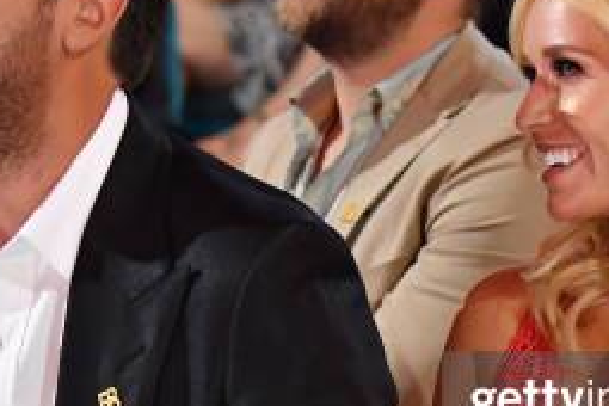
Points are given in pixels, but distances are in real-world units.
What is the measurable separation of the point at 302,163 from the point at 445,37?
0.29 meters

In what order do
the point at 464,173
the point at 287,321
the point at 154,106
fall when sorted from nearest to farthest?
the point at 287,321 < the point at 464,173 < the point at 154,106

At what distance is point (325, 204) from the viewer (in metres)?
6.38

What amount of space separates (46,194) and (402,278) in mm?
1128

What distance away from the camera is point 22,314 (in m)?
4.87

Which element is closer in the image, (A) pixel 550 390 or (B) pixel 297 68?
(A) pixel 550 390

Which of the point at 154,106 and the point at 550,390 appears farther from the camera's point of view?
the point at 154,106

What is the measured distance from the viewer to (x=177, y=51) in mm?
8926

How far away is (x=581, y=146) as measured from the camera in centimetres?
518

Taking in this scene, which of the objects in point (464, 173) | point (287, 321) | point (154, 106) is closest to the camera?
point (287, 321)

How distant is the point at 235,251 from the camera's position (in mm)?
4726

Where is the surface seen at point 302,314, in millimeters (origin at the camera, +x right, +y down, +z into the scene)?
(-2, 107, 4706)

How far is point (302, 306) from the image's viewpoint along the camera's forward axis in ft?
15.5

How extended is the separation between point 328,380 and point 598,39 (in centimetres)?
64

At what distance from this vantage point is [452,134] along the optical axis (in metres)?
6.20

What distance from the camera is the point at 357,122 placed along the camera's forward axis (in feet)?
21.5

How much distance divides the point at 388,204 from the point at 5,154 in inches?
51.3

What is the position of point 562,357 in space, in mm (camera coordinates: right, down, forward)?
(272, 162, 5147)

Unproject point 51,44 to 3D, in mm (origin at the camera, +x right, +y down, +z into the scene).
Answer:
(-256, -161, 4944)

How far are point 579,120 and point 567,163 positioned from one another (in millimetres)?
71

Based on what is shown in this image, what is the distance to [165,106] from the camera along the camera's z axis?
8.61 metres

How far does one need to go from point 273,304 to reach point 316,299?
0.21 feet

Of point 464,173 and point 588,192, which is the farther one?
point 464,173
